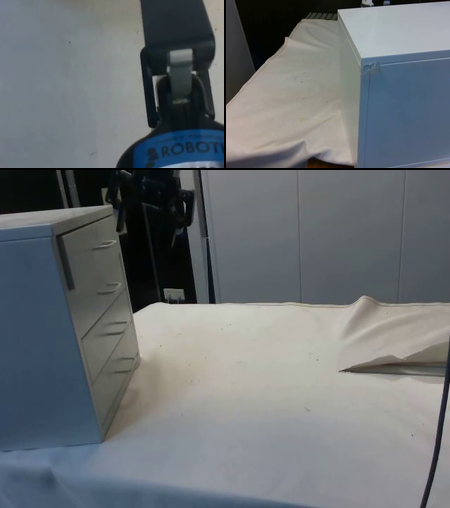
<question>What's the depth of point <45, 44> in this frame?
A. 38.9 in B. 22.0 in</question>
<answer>B.</answer>
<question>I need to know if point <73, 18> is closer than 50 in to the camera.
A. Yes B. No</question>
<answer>A.</answer>
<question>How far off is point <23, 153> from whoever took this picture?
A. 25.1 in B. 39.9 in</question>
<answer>A.</answer>
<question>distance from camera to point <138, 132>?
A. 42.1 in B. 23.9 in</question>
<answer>B.</answer>
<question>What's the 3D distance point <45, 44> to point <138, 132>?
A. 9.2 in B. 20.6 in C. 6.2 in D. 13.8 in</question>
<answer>A.</answer>
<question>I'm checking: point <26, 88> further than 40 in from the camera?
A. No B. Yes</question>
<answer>A.</answer>
